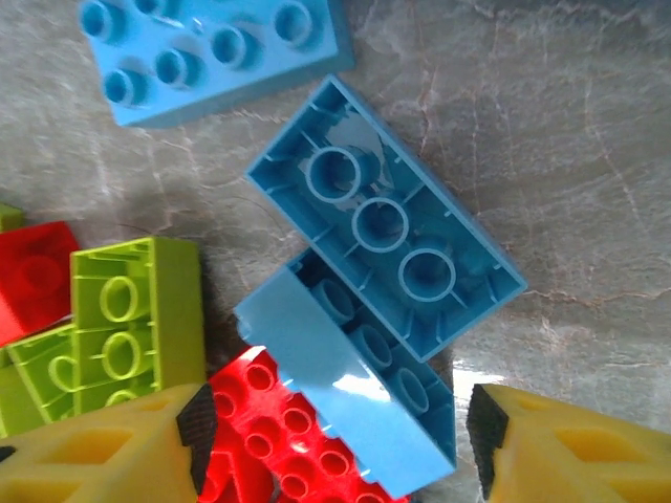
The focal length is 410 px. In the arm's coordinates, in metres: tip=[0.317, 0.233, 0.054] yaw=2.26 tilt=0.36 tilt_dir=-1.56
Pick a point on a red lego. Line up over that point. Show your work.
Red lego: at (36, 252)
Going straight down, the gripper lands at: (346, 391)
Gap right in the picture ~ -0.108 m
Gap up in the picture ~ 0.024 m
Picture right, in the arm's axes = (cos(yaw), sin(yaw)) = (cos(2.26), sin(2.26)) = (-0.636, 0.772)
Picture up, in the arm's axes = (-sin(yaw), cos(yaw)) = (-0.772, -0.636)
Move = gap right * picture right + gap up * picture up = -0.108 * (-0.636, 0.772) + 0.024 * (-0.772, -0.636) = (0.050, -0.099) m
Goal = tip + move = (0.317, 0.233) + (0.050, -0.099) = (0.367, 0.134) m
Distance to move = sqrt(0.050**2 + (-0.099)**2) = 0.111 m
Already lined up (within 0.02 m)? 0.111 >= 0.02, so no
